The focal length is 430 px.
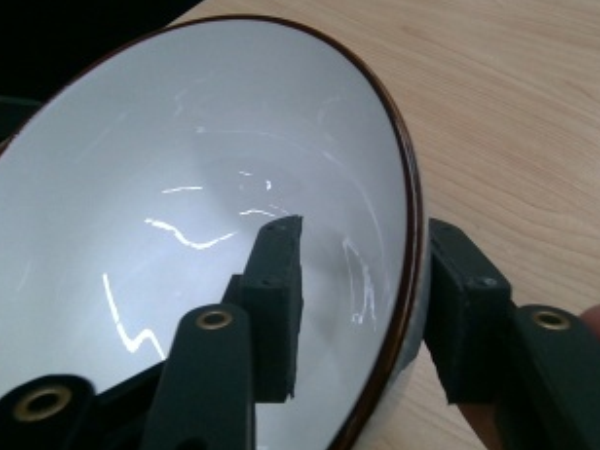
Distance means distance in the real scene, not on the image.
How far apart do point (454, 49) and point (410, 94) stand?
5.5 cm

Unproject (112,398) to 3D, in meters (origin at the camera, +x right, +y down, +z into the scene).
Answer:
(-0.028, 0.026, 0.064)

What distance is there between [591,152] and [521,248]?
0.08 m

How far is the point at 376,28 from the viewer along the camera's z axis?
1.010ft

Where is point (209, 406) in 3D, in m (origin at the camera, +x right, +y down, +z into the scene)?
(-0.011, 0.022, 0.052)

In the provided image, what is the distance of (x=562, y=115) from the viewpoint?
23.9 centimetres

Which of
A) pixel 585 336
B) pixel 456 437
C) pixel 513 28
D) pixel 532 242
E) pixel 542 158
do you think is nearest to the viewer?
pixel 585 336

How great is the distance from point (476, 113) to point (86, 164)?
0.692 ft

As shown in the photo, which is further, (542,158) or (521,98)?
(521,98)

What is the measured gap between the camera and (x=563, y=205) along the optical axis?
207 mm

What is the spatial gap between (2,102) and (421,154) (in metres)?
0.25

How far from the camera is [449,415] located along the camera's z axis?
16.4 cm

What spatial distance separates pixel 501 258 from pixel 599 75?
5.98 inches

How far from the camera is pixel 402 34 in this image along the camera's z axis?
300 millimetres

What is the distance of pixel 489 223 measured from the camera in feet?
0.68

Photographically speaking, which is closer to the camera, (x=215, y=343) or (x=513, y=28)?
(x=215, y=343)

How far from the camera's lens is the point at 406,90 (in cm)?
26.8

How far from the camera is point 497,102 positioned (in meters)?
0.25

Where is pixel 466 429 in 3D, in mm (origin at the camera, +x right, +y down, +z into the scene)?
(65, 80, 161)

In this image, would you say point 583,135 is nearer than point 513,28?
Yes

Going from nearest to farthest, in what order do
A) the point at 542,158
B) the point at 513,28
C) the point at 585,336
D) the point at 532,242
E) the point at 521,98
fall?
the point at 585,336, the point at 532,242, the point at 542,158, the point at 521,98, the point at 513,28

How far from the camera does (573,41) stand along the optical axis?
0.889 ft
